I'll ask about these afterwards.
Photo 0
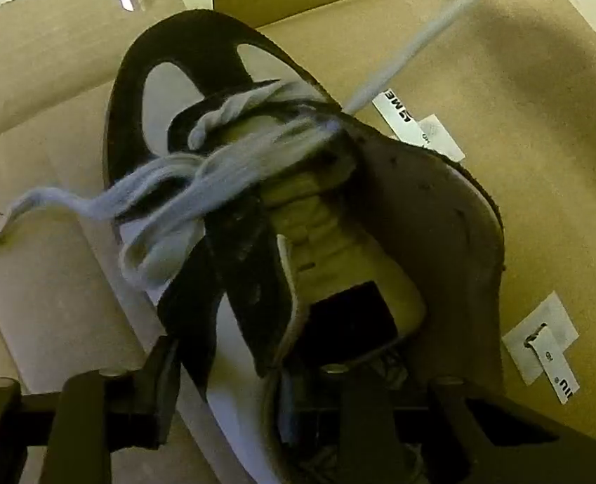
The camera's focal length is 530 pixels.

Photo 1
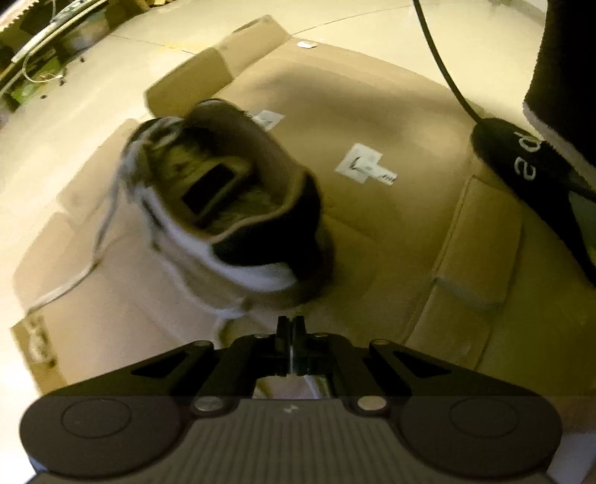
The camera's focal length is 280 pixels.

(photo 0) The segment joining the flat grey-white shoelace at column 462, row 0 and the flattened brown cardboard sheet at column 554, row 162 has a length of 0.124 m.
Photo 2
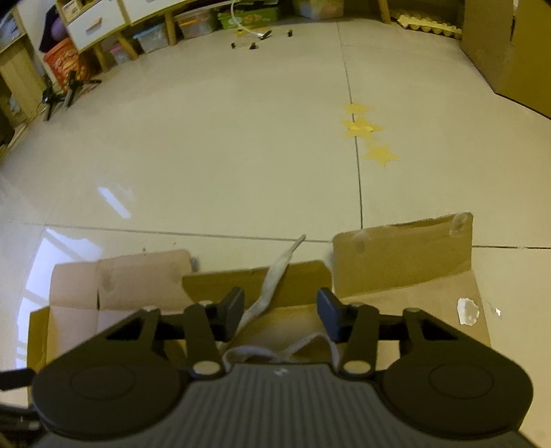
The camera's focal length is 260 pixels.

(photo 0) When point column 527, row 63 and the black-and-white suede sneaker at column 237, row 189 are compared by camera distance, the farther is point column 527, row 63.
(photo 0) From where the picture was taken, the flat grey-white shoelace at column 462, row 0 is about 0.315 m away.
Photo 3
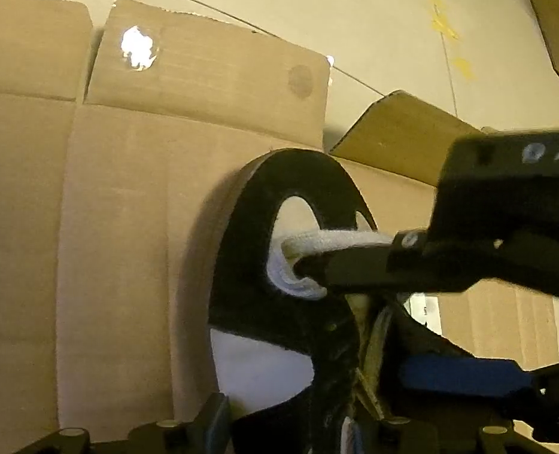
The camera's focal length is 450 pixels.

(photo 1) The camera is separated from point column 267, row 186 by 0.202 m.
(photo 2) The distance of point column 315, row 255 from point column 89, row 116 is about 0.873 m.
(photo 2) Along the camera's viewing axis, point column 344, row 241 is 0.214 m out.
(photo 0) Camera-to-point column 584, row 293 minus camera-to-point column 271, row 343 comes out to 0.140 m.
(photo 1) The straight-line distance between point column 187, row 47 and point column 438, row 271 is 0.623 m.
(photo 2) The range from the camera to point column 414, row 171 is 0.307 m.
